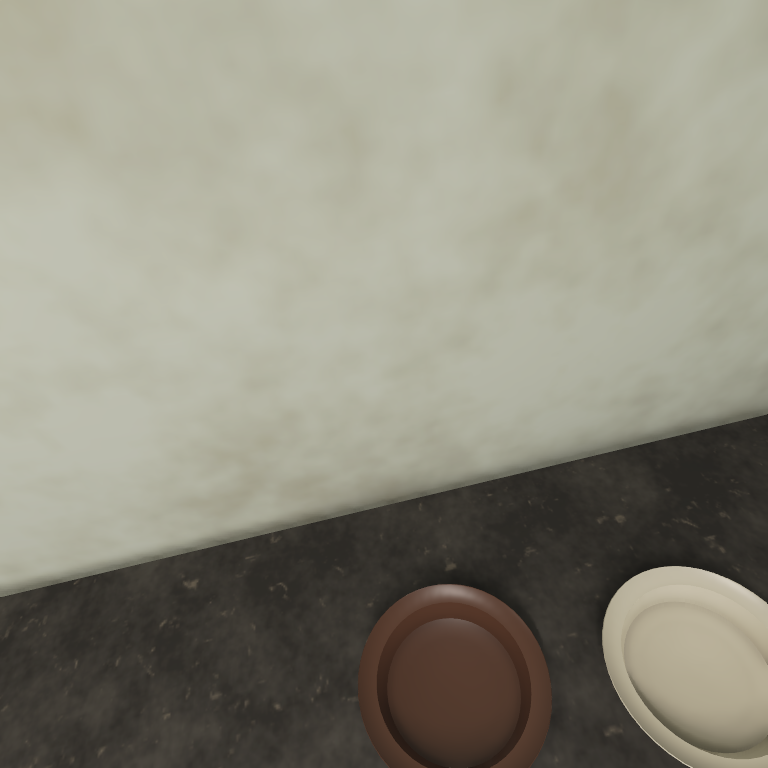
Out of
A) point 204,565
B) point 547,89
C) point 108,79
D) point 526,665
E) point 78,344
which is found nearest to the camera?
point 108,79

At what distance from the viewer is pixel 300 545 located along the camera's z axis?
2.190 ft

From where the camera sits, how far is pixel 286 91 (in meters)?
0.344

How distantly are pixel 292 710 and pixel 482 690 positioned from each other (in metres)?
0.199

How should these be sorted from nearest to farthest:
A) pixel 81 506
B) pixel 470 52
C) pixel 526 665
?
pixel 470 52 < pixel 526 665 < pixel 81 506

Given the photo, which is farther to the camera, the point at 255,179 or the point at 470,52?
the point at 255,179

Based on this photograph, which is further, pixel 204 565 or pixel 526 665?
pixel 204 565

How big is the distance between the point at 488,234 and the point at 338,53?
188 millimetres

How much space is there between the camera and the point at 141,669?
0.585m

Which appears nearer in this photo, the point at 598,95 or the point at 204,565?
the point at 598,95

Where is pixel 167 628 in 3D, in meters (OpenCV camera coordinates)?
(-0.258, 0.291, 0.613)

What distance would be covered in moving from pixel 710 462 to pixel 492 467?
11.14 inches

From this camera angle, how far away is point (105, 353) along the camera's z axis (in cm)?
46.1

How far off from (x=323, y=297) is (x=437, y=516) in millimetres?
349

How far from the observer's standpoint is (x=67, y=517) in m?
0.612

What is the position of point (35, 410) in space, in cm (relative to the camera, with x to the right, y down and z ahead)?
(-33.1, 2.5, 49.0)

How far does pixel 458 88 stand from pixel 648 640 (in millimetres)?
559

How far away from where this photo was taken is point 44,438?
517 mm

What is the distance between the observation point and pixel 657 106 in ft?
1.316

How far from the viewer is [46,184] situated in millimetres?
355

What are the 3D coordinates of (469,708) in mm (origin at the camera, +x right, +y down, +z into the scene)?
(86, 327, 520)

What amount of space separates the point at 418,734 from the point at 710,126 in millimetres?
609

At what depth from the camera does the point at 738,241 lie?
0.515 metres
